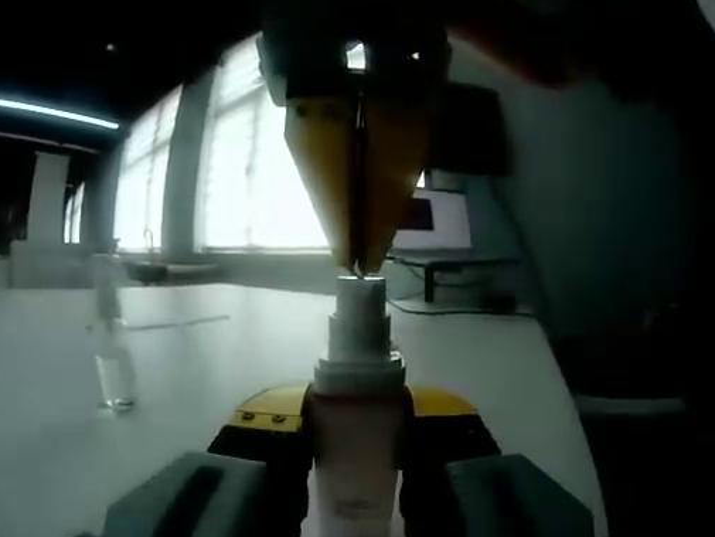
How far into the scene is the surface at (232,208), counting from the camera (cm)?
187.3

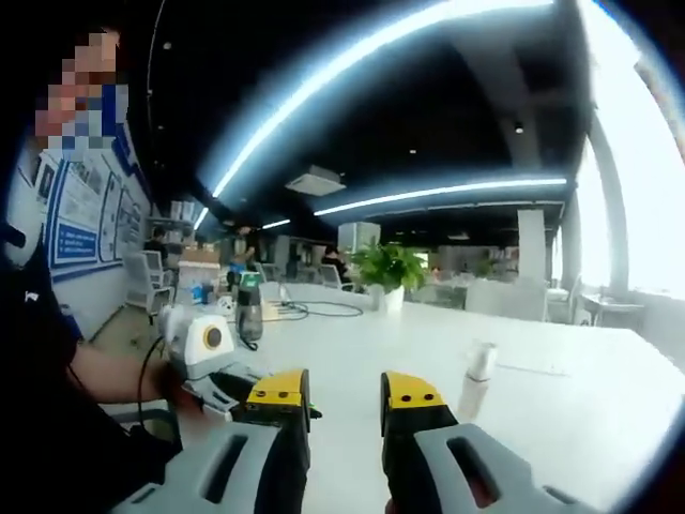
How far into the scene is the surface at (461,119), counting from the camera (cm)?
203.3

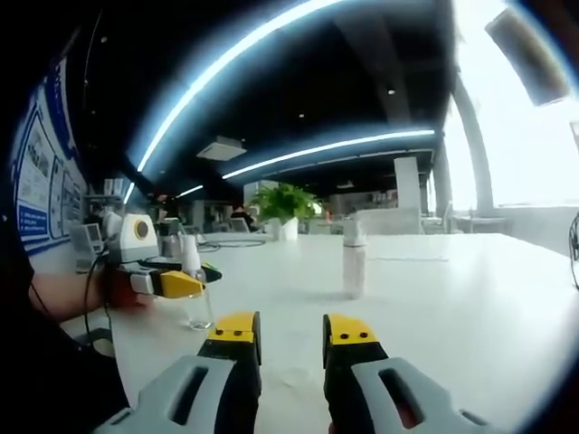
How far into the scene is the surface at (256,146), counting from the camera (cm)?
387.3

